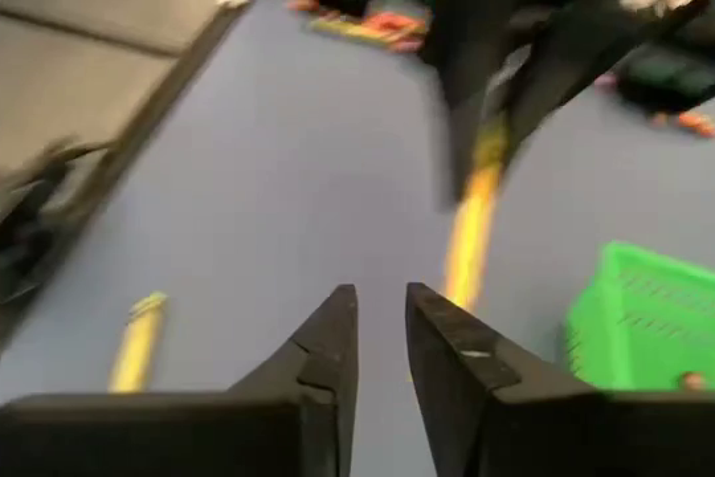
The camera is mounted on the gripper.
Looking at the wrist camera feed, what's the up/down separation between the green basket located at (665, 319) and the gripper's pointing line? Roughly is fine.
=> down 7 cm
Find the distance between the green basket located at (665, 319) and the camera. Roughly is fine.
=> approx. 24 cm
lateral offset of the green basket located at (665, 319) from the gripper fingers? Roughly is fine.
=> right 17 cm
